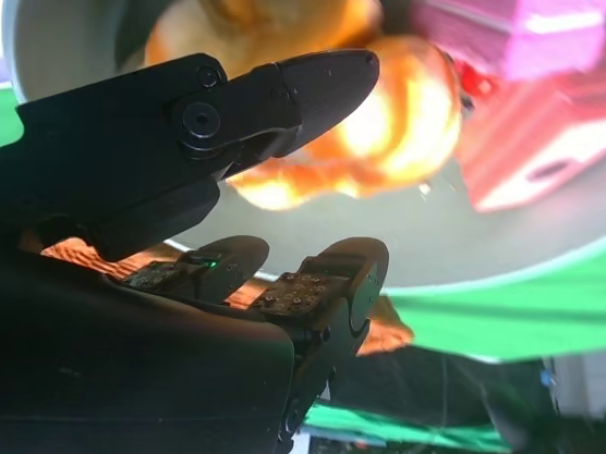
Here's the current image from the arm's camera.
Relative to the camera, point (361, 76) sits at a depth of 10 centimetres.
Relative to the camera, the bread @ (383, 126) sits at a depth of 14 centimetres.
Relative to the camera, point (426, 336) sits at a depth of 60 centimetres.
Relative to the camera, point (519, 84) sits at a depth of 13 centimetres.
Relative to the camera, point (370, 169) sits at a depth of 15 centimetres.
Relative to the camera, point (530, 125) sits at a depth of 14 centimetres.
